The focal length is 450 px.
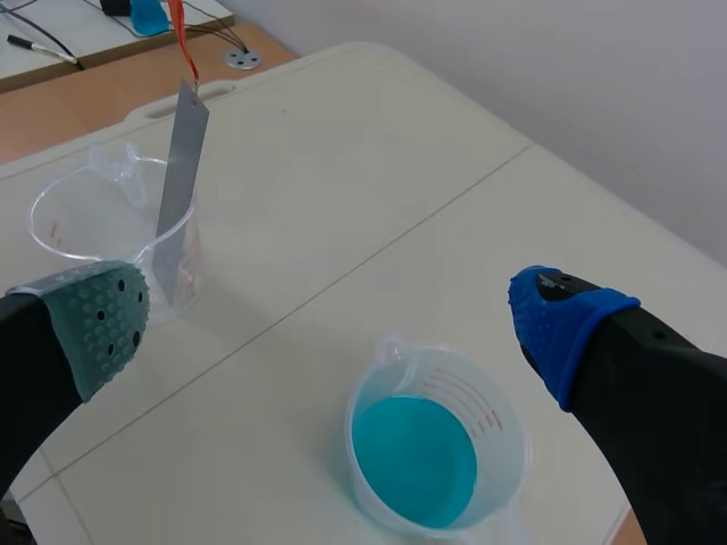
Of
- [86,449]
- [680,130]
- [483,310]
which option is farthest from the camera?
[680,130]

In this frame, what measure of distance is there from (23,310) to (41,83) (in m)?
0.923

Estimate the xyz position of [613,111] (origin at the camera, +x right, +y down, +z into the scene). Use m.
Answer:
(0.309, -0.201, 0.558)

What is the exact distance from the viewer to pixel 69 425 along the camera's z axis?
0.271 metres

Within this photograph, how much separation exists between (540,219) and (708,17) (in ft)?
0.903

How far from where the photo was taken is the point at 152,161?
288mm

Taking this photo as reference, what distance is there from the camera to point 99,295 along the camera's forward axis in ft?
0.302

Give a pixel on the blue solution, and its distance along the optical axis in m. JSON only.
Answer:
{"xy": [416, 460], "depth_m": 0.279}

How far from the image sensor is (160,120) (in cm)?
43.1

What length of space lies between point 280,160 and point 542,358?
37.4cm

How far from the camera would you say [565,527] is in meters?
0.279

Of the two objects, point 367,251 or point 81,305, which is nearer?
point 81,305

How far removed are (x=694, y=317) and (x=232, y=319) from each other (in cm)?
39.5

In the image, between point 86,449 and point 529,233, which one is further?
point 529,233

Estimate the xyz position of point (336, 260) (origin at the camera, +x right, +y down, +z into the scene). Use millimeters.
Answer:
(-28, -8, 373)

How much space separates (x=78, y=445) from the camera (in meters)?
0.266

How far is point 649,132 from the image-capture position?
1.774 feet

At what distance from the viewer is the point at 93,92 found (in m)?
0.771
